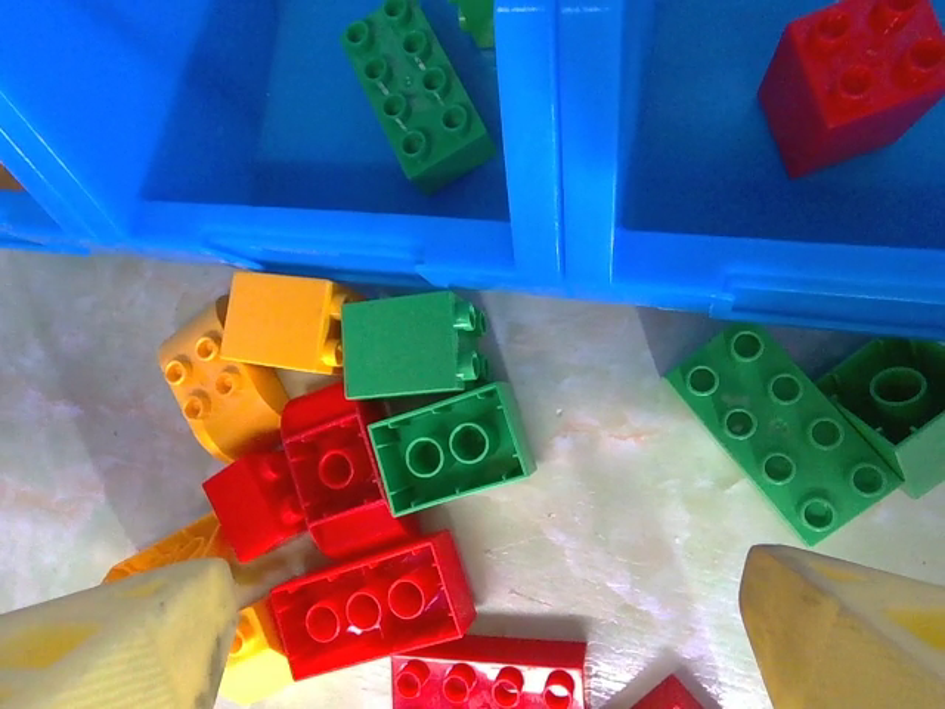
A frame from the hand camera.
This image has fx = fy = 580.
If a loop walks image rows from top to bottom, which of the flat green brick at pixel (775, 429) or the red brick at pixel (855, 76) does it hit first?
the red brick
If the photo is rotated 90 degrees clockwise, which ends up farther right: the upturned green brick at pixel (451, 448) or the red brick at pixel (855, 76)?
the red brick
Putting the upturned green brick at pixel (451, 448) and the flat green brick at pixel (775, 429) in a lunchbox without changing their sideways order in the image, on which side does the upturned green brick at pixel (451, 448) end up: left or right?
left
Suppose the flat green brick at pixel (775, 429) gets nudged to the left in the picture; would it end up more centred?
yes
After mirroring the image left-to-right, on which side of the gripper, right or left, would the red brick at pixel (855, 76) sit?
left
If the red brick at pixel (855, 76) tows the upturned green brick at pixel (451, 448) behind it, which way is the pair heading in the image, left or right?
right
